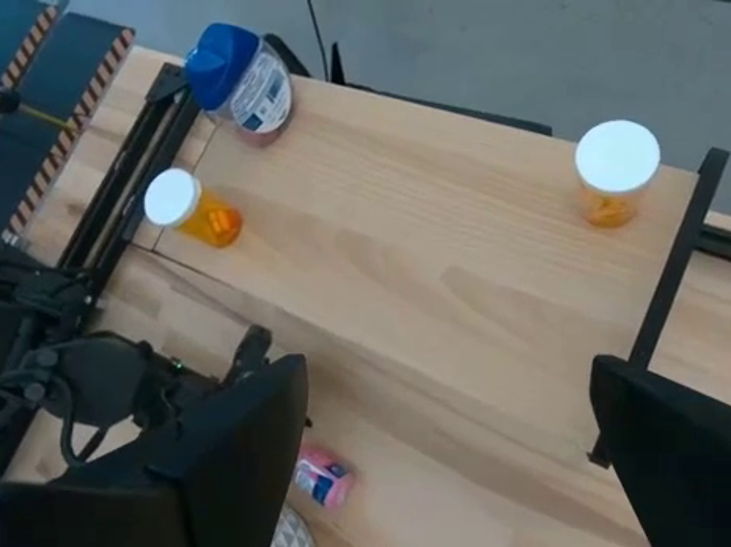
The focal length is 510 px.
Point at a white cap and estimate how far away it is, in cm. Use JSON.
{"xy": [618, 154], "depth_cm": 28.9}
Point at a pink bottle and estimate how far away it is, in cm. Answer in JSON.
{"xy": [324, 478], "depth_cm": 47.1}
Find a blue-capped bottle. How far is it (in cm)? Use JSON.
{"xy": [238, 73], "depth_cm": 38.1}
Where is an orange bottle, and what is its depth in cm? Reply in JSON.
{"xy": [184, 209], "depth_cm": 37.4}
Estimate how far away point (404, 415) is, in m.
0.504
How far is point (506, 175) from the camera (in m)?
0.377
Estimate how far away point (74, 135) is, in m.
2.043
